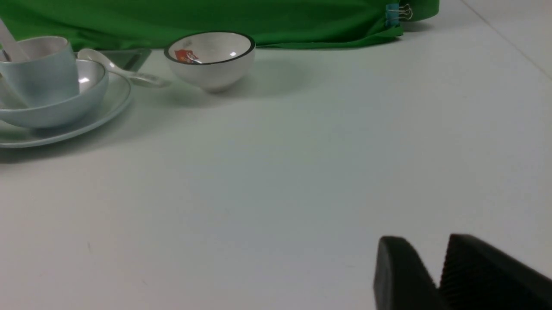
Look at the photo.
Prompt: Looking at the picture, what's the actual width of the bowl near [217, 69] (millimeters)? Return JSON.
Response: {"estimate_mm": 100}

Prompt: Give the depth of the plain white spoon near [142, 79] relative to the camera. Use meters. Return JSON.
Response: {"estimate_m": 0.522}

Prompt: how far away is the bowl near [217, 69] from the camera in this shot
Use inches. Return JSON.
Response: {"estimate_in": 17.7}

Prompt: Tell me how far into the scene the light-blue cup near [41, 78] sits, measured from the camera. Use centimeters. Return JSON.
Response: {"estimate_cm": 39.6}

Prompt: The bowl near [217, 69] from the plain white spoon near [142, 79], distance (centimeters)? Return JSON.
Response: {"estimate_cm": 13.2}

